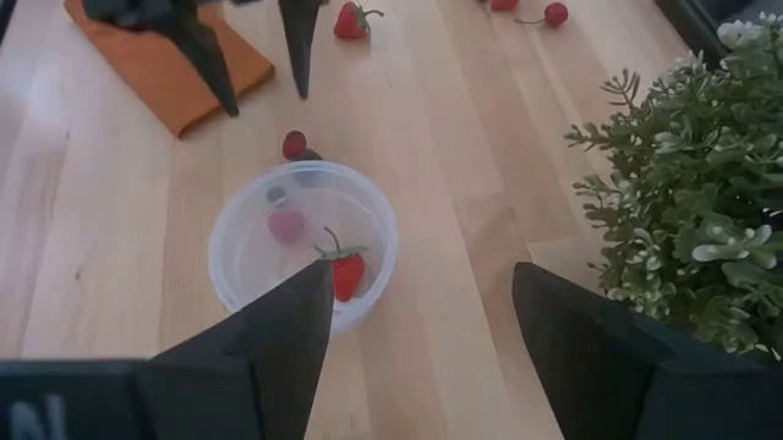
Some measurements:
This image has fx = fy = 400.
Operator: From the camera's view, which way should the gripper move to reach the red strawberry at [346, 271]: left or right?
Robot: left
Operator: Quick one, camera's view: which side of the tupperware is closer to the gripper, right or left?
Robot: right
